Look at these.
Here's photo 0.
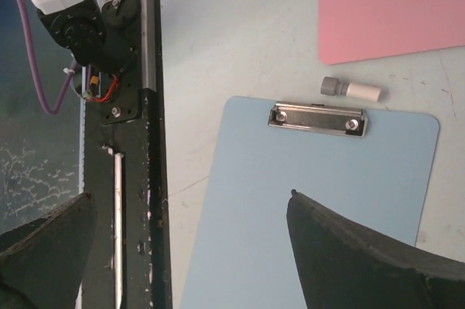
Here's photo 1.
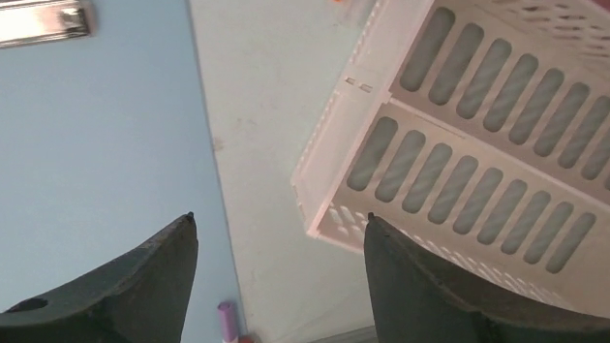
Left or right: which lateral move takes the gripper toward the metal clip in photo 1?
left
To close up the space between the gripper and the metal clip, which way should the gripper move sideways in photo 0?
right
